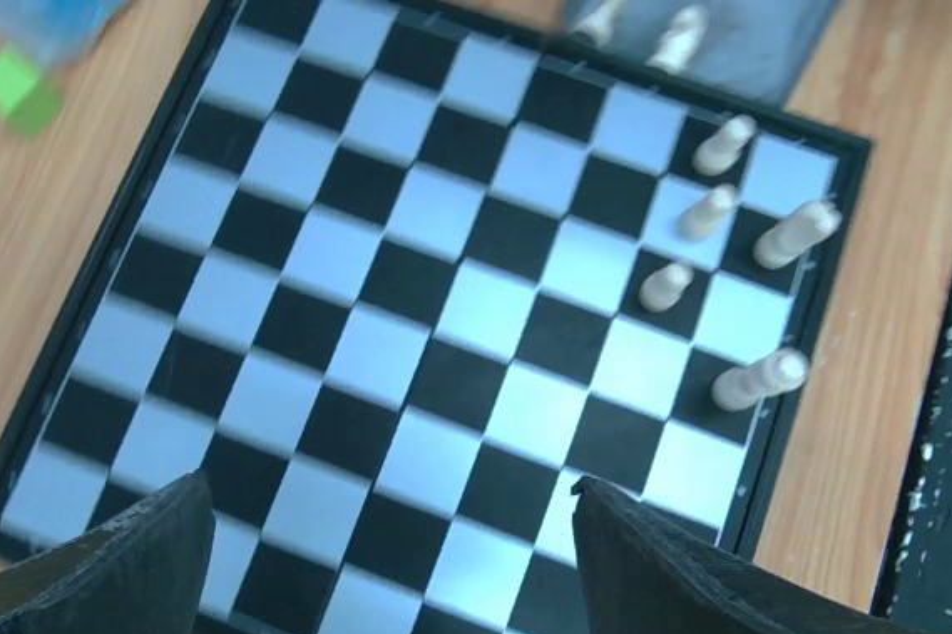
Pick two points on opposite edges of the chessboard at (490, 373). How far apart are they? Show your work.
Actual size ≈ 31.2 cm
Edge pixels: (109, 216), (768, 488)
Apparent size = √((768 − 109)² + (488 − 216)²) = 713 px
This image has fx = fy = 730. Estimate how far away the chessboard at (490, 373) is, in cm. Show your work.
Distance = focal length × actual size ÷ apparent size = 730 × 31.2 ÷ 713 = 31.9 cm
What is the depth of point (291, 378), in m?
0.314
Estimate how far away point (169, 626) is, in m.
0.120
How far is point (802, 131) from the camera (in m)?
0.330
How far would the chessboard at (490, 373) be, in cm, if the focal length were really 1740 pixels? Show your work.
Distance = focal length × actual size ÷ apparent size = 1740 × 31.2 ÷ 713 = 76.1 cm
